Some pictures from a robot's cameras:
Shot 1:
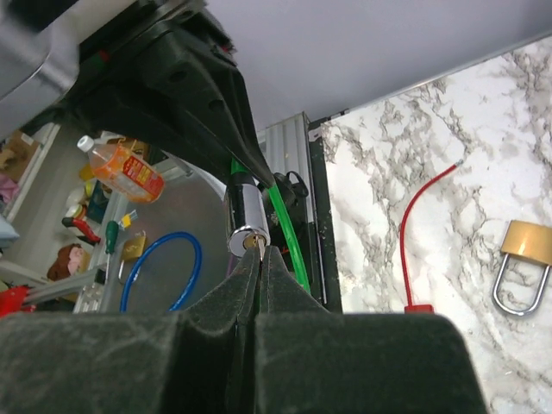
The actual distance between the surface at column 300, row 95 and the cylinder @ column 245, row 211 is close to 577 mm.
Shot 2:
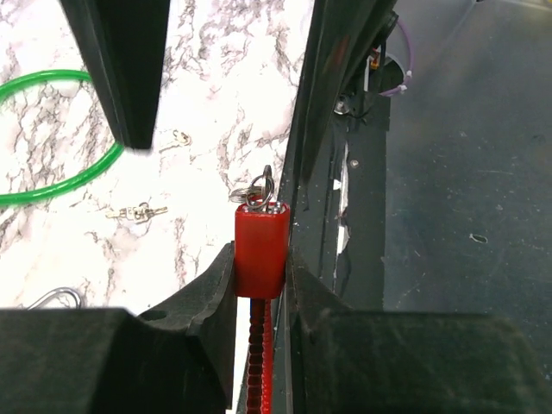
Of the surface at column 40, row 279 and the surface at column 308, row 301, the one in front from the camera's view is the surface at column 308, row 301.
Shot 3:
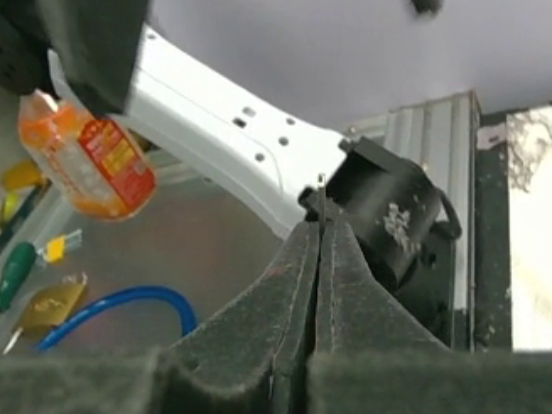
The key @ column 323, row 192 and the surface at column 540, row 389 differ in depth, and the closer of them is the surface at column 540, row 389.
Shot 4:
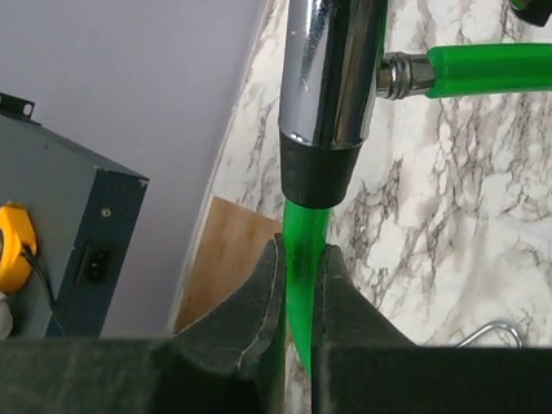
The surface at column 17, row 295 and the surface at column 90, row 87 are 326 mm apart.
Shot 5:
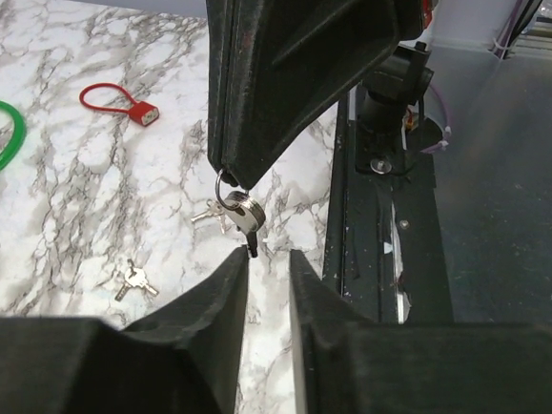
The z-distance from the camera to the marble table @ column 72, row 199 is 480 mm.
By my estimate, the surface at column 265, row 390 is 357 mm from the camera.
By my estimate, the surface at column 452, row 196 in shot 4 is 497 mm from the camera.
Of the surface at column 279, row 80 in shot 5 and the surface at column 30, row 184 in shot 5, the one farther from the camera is the surface at column 30, row 184 in shot 5.
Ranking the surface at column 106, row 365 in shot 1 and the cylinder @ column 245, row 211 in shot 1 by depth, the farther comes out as the cylinder @ column 245, row 211 in shot 1.
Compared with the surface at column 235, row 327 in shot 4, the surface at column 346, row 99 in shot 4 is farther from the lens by 22 mm.
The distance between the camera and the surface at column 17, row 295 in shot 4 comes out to 415 mm.
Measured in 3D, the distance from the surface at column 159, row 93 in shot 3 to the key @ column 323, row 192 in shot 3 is 118 mm.
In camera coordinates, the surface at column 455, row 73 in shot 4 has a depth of 115 mm.
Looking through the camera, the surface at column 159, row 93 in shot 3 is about 413 mm away.
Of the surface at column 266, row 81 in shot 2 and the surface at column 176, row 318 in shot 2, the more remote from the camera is the surface at column 266, row 81 in shot 2.
